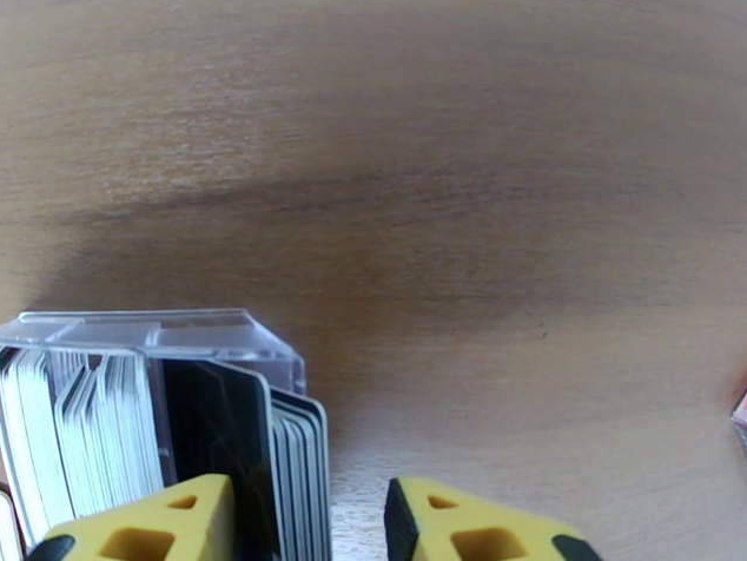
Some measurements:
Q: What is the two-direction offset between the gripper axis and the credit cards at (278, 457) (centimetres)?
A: 1.2 centimeters to the left, 0.6 centimeters up
